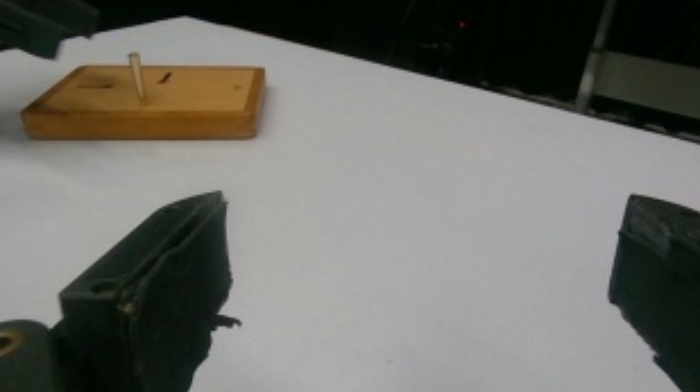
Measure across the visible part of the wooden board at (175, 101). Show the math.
Real size: about 17.4 cm
Endpoints: (35, 101), (261, 101)
Apparent size = 261 - 35 = 226 px
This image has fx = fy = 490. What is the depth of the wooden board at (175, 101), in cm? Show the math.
Distance from the camera = focal length * real size / apparent size = 490 * 17.4 / 226 = 37.7 cm
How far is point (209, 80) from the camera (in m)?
0.436
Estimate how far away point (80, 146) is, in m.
0.367
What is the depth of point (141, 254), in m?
0.073
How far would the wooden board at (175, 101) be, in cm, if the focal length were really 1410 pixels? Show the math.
Distance from the camera = focal length * real size / apparent size = 1410 * 17.4 / 226 = 108.6 cm
